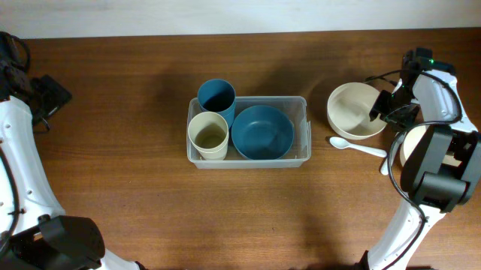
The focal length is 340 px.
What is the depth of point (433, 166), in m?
0.534
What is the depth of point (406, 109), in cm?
79.4
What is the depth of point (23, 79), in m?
0.503
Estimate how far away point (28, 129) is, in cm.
47.2
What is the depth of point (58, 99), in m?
0.647
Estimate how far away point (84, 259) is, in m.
0.464
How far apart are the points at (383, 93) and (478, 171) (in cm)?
37.7
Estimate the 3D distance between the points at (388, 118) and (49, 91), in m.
0.752
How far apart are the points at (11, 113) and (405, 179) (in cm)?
60.5
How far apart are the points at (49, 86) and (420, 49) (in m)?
0.787
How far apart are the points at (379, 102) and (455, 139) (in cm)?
32.2
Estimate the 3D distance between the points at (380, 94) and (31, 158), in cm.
76.4
